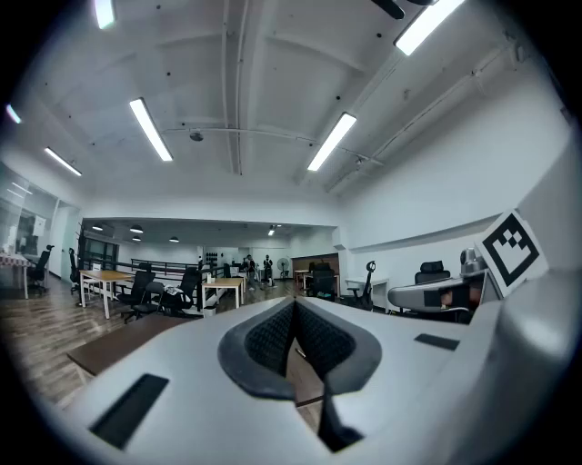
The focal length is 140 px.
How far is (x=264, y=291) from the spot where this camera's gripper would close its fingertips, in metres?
5.183

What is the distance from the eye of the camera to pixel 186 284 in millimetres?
2130

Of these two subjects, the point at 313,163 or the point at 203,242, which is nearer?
the point at 313,163

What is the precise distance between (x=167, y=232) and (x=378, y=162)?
704.1 centimetres

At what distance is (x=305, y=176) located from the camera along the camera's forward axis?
3019 mm

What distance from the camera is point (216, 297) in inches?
123.19

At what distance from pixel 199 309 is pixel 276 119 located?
379.7 cm

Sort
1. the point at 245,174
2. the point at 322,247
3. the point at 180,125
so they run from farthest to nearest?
the point at 322,247
the point at 245,174
the point at 180,125

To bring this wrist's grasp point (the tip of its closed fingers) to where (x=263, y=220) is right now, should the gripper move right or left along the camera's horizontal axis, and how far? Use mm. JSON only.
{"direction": "left", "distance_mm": 618}

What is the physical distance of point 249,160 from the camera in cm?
270.2

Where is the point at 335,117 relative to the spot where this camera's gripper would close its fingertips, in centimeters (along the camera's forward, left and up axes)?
(161.3, -68.0, 183.7)

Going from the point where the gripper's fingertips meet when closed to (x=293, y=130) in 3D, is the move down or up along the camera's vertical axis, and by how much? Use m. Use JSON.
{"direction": "up", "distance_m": 1.783}

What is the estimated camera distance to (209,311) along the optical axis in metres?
2.121

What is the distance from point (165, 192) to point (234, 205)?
174.2 cm

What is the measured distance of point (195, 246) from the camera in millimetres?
4708

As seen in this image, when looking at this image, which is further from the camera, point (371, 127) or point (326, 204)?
point (326, 204)

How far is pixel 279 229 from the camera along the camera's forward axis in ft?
17.523

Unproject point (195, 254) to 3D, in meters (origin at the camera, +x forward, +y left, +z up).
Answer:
(4.649, 3.676, -0.911)

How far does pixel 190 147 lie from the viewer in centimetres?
219.2

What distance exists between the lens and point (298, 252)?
234.40 inches

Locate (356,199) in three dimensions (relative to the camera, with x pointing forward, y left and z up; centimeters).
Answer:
(304.0, -154.7, 76.4)

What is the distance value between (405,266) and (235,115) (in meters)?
3.677

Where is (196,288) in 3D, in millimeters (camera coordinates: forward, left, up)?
(2401, 1956, -1190)

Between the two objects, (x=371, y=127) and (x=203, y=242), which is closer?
(x=371, y=127)

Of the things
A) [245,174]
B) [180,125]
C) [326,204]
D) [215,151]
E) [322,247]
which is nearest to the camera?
[180,125]

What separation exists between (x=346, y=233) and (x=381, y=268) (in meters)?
1.202

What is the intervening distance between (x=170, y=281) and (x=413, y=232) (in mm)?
4758
